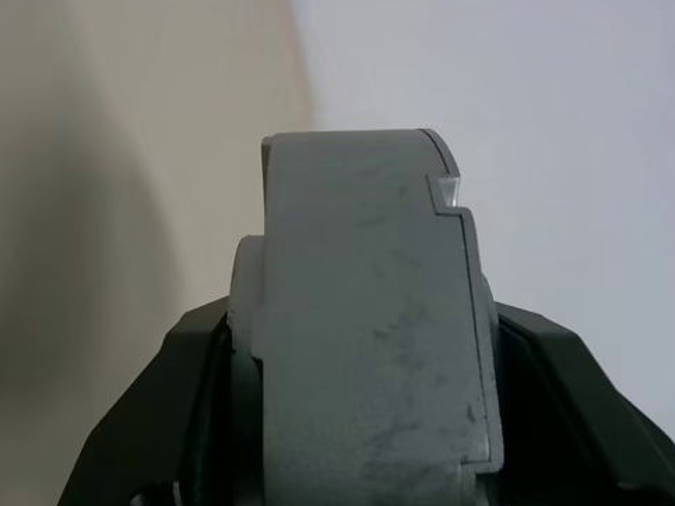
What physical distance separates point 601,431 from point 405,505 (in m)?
0.023

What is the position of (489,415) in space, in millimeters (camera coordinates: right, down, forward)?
(18, 20, 67)

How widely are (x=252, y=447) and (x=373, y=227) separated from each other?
3.5 centimetres

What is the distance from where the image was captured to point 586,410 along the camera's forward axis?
0.064 meters

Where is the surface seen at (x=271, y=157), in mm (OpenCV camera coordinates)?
(-11, -16, 90)

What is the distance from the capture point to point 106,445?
59 mm

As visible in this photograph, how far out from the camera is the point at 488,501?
6.5 centimetres

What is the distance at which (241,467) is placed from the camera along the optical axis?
0.072 m

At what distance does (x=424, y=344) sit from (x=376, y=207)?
0.022 metres

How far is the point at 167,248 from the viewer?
17.4 cm

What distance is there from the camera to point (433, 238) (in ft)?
0.258

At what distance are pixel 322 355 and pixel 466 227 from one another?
2.8 cm

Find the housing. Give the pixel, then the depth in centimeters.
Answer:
(371,366), 6.8 centimeters

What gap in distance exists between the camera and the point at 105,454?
5.8 centimetres

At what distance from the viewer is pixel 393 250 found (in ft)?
0.254
